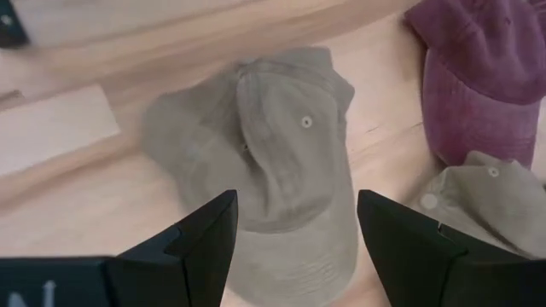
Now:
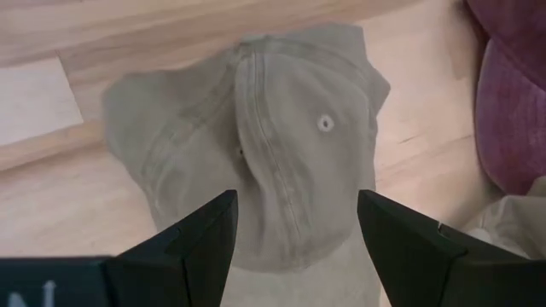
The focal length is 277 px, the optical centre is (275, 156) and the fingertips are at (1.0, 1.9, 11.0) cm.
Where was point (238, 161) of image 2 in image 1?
[244, 153]
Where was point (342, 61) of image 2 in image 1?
[315, 75]
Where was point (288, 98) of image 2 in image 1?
[278, 105]
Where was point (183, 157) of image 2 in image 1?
[205, 154]
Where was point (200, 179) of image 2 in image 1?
[218, 168]
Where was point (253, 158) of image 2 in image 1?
[256, 150]
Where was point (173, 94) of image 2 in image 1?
[194, 108]
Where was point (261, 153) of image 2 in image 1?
[262, 147]
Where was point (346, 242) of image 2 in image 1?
[328, 208]
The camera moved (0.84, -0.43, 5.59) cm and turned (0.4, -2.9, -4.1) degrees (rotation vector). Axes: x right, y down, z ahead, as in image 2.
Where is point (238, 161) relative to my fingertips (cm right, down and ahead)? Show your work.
In image 1: (244, 153)
Lens distortion: small
With the camera's turn undone = (244, 153) rotated by (-0.4, 2.9, 4.1) degrees = (258, 153)
Parallax in x = 258 - 238 = 20 px
Pixels from centre = 258 - 275 = -17 px
Depth = (focal length * move right - pixels from centre * move ahead) / parallax = (277 * 0.84 - (-17) * 5.59) / 20 = (232.68 - (-95.03)) / 20 = 327.71 / 20 = 16.4 cm
Right of the camera = (x - centre x) * depth / focal length = (238 - 275) * 16.4 / 277 = -2.2 cm
Down from the camera = (y - centre y) * depth / focal length = (161 - 156) * 16.4 / 277 = 0.3 cm
From the fingertips = (right, down, depth) - fingertips = (-2.2, 0.3, 16.4) - (1.0, 1.9, 11.0) = (-3.2, -1.6, 5.4) cm
If I closed now, would that point be between the fingertips? no
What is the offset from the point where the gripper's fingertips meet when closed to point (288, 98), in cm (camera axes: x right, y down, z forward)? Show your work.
In image 1: (278, 105)
Lens distortion: small
With the camera's turn undone = (278, 105) rotated by (-0.4, 2.9, 4.1) degrees = (296, 108)
Parallax in y = 108 - 98 = 10 px
Pixels from centre = 108 - 156 = -48 px
Depth = (focal length * move down - pixels from centre * move ahead) / parallax = (277 * (-0.43) - (-48) * 5.59) / 10 = (-119.11 - (-268.32)) / 10 = 149.21 / 10 = 14.9 cm
Right of the camera = (x - centre x) * depth / focal length = (288 - 275) * 14.9 / 277 = 0.7 cm
Down from the camera = (y - centre y) * depth / focal length = (98 - 156) * 14.9 / 277 = -3.1 cm
From the fingertips = (right, down, depth) - fingertips = (0.7, -3.1, 14.9) - (1.0, 1.9, 11.0) = (-0.3, -5.0, 3.9) cm
If I closed now, would that point be between the fingertips? no
